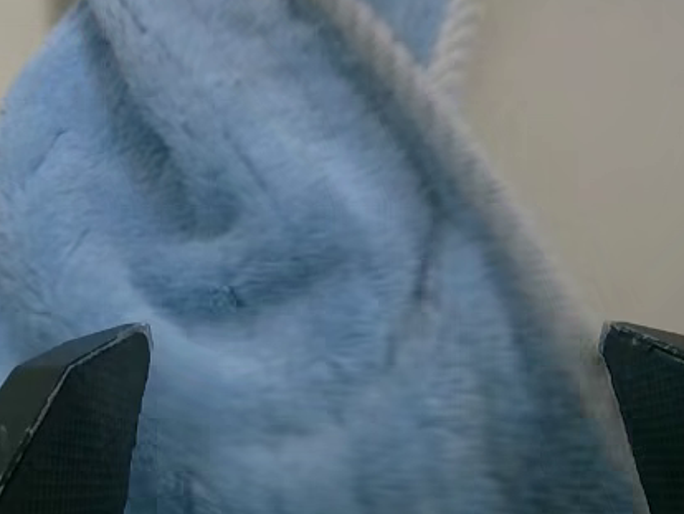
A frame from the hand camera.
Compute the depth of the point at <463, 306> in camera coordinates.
10 cm

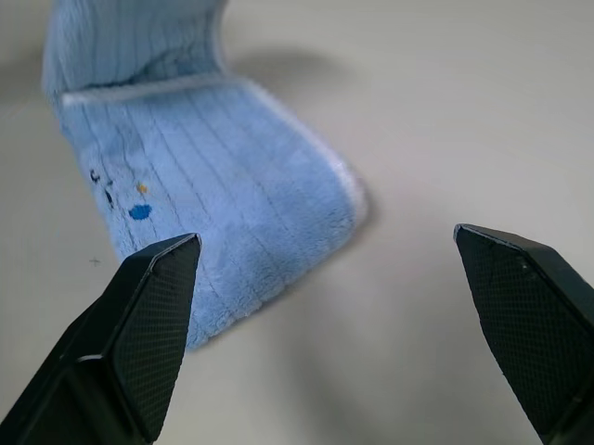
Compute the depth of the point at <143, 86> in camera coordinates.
23 cm

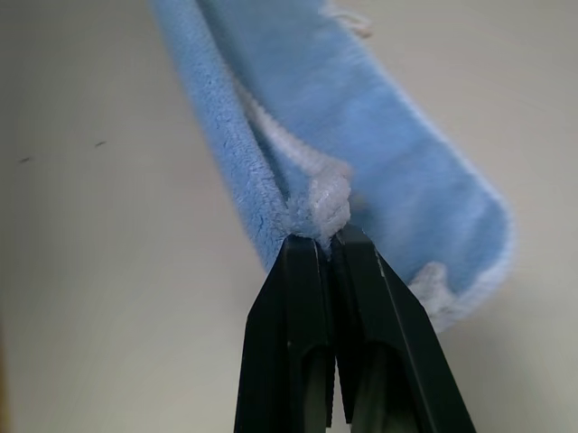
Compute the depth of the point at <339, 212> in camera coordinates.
9 cm

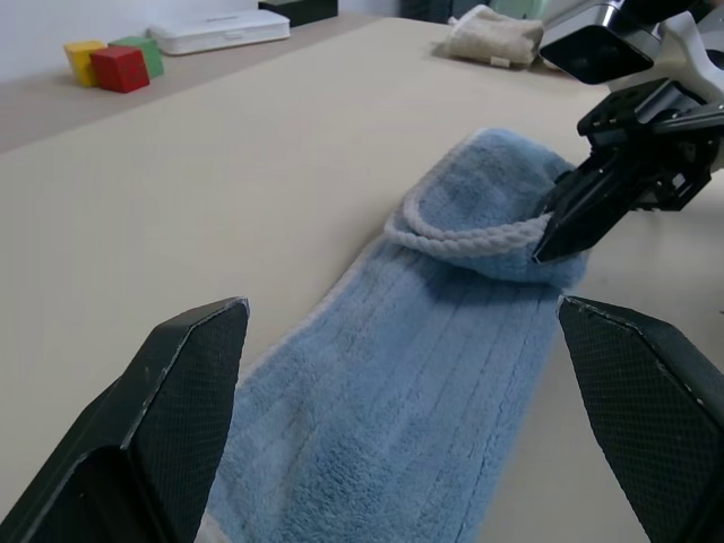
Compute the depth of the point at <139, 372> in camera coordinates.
7 cm

